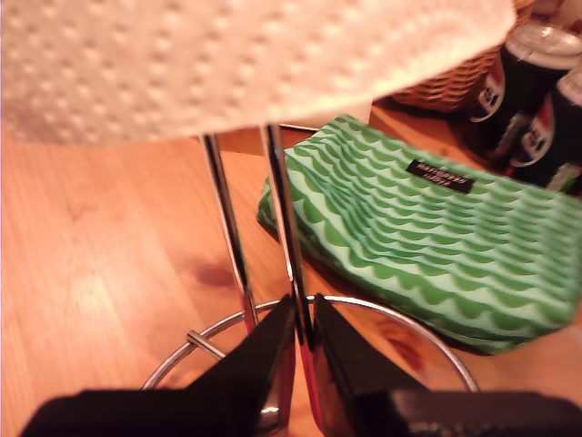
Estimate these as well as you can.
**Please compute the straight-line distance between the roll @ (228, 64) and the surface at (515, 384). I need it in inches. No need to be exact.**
10 inches.

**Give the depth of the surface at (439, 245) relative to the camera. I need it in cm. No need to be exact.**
27 centimeters.

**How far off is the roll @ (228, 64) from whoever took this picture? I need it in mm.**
59 millimeters.

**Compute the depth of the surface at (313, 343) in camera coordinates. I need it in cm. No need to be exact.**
12 centimeters.

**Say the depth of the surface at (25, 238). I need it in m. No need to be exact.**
0.29 meters.

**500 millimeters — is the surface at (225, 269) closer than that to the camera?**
Yes.

